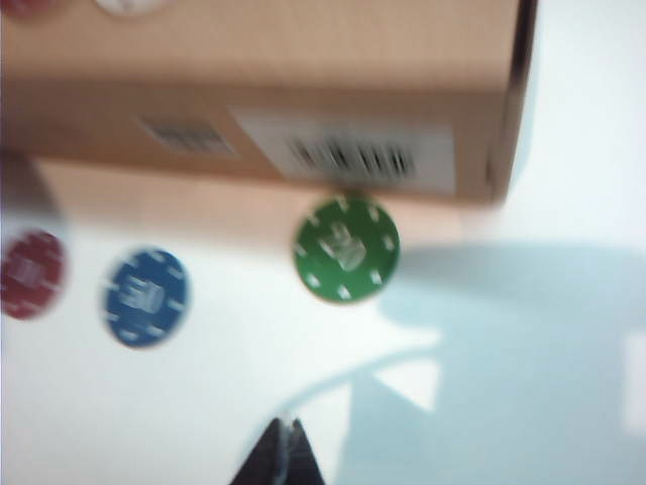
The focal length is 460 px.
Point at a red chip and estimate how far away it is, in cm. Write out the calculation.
Pixel: (31, 274)
Edge pixels: (32, 230), (32, 317)
Size in pixels = 317 - 230 = 87 px
Actual size ≈ 3.7 cm
Distance from the camera = focal length × actual size / size in pixels = 460 × 3.7 / 87 = 19.6 cm
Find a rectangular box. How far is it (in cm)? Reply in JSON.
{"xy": [303, 81], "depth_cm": 10.3}
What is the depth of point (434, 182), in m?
0.141
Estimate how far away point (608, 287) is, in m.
0.132
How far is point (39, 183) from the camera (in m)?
0.204
